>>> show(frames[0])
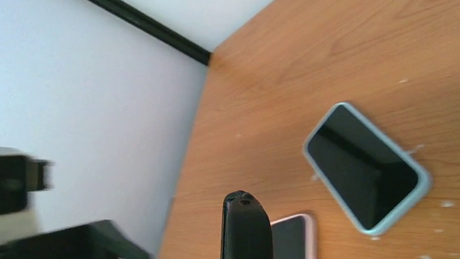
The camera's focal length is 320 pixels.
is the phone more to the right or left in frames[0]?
right

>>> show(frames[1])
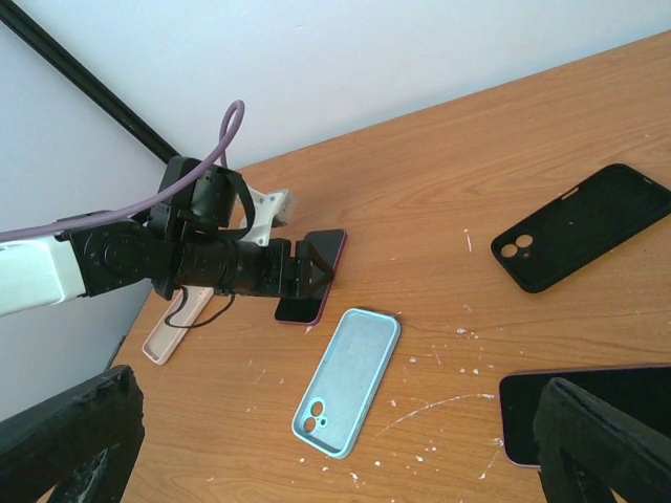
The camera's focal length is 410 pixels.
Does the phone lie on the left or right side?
right

